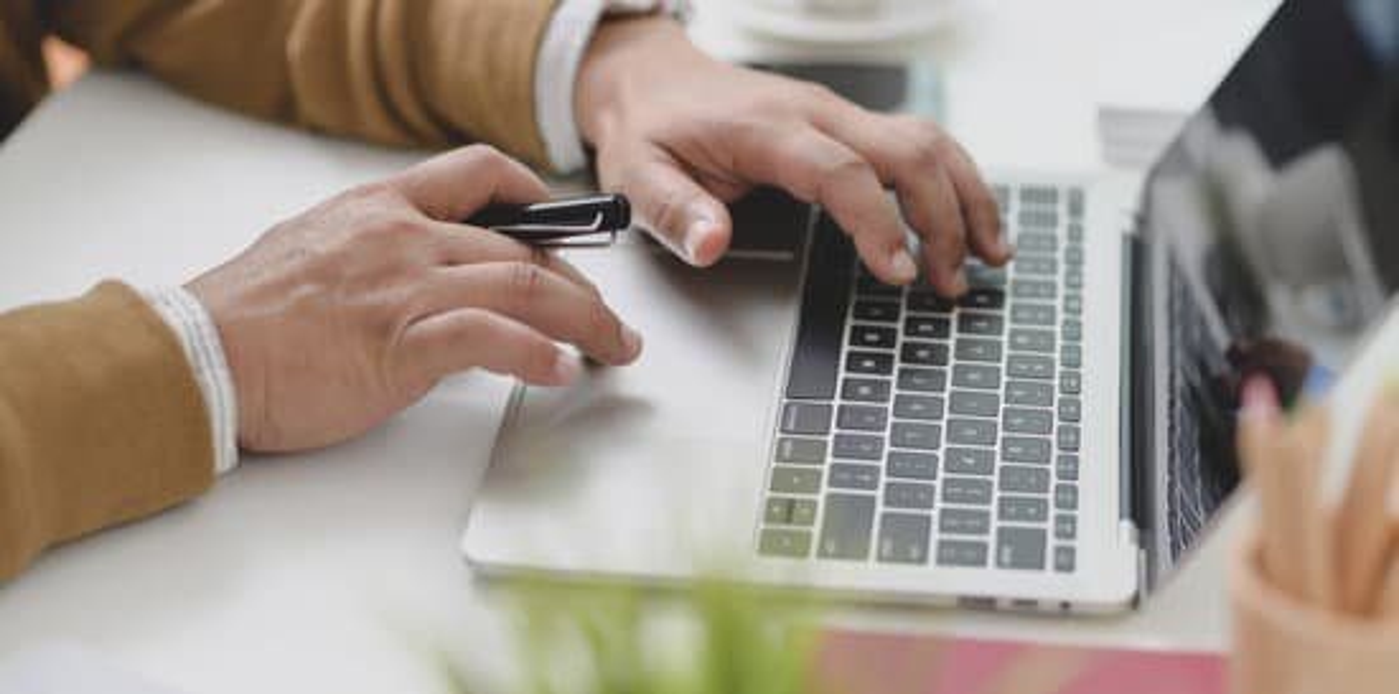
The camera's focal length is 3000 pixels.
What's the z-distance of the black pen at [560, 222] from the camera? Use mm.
About 1133 mm from the camera.
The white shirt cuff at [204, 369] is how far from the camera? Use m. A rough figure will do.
Approximately 1.06 m.
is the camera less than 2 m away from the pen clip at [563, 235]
yep
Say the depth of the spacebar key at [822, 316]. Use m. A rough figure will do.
Depth: 1.15 m.
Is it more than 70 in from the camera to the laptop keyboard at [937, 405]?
nope
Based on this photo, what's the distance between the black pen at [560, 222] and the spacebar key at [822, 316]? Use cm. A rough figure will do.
Roughly 11 cm in a straight line.
